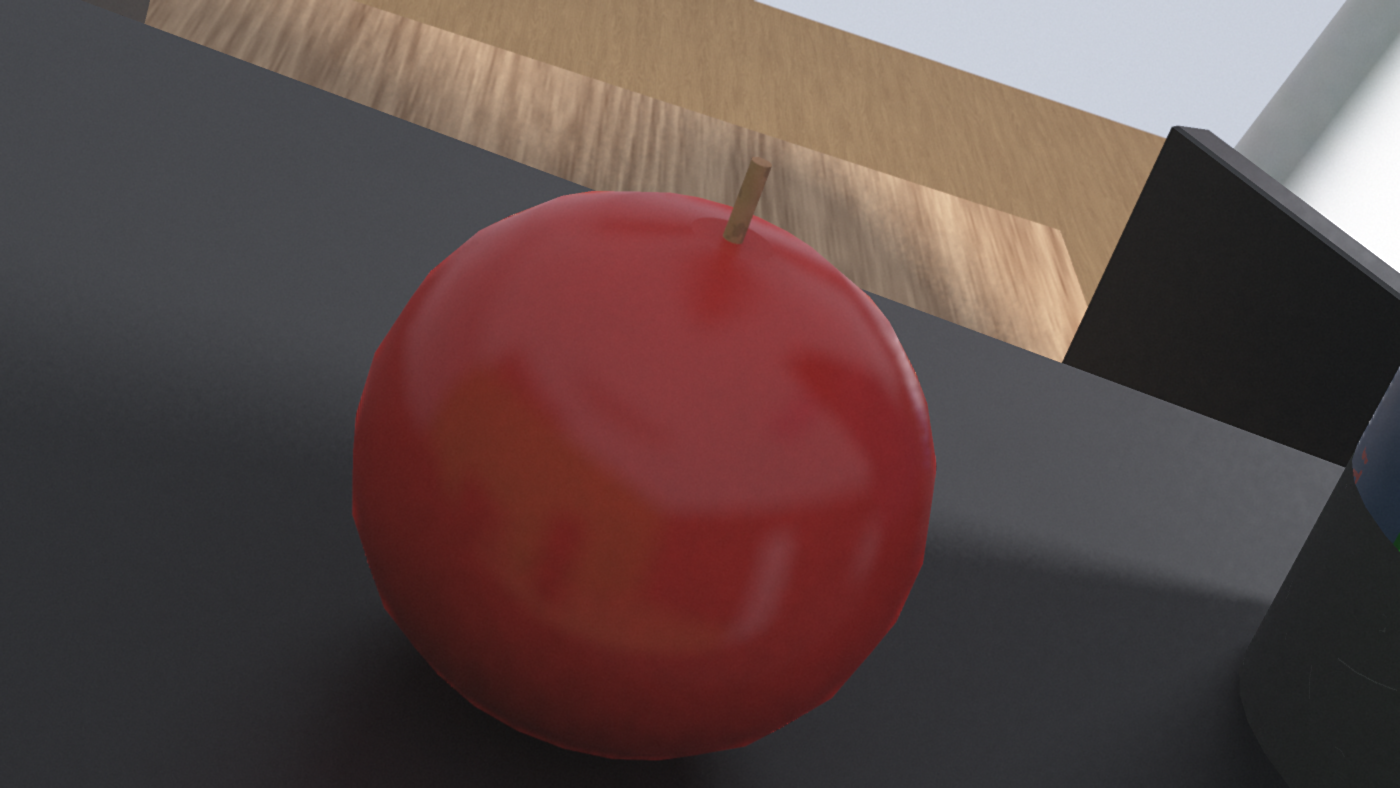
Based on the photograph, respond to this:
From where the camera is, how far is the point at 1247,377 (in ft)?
1.95

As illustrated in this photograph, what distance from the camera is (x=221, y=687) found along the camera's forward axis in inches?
10.56

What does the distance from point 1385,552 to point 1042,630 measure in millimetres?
54

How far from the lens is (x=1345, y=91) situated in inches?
28.69

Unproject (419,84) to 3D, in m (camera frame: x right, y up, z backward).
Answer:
(-0.164, 0.181, -1.313)

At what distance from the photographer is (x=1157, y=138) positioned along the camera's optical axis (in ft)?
16.27

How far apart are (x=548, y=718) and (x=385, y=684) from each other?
3.0 centimetres

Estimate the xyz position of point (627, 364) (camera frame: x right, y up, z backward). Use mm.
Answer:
(-8, 3, -246)

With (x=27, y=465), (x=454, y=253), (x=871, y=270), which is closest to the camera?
(x=454, y=253)

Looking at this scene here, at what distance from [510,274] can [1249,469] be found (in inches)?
8.50

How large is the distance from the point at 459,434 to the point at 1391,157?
21.29 inches

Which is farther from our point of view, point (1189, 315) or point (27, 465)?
point (1189, 315)

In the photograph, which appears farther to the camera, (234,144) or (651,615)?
(234,144)

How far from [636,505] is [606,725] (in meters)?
0.03

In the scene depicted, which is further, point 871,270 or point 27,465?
point 871,270

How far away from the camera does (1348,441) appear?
1.860ft

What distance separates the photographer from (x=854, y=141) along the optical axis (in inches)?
167.58

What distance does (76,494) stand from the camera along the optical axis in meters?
0.29

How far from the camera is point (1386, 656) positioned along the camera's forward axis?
0.32m

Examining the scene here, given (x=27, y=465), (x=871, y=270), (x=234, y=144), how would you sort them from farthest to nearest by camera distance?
(x=871, y=270), (x=234, y=144), (x=27, y=465)

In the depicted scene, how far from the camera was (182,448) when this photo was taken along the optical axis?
31.1cm

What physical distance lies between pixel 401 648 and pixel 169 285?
3.59 inches

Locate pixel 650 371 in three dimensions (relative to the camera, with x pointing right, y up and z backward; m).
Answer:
(-0.005, 0.002, -0.245)
